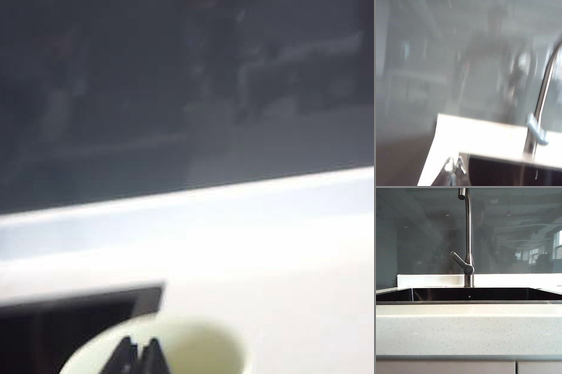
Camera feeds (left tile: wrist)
The photo places pixel <176, 141> at a depth of 25 inches.
The z-distance from the camera to pixel <313, 128> is 25 inches.
Depth-wise, of pixel <306, 268> and the mug @ <211, 365>, the nearer is the mug @ <211, 365>.
Looking at pixel <34, 135> and pixel <300, 262>, the one further back is pixel <34, 135>.
The vector from pixel <313, 128> to the mug @ <211, 365> has a length of 16 inches.
Along the camera's viewing axis, pixel <61, 121> is 25 inches out.
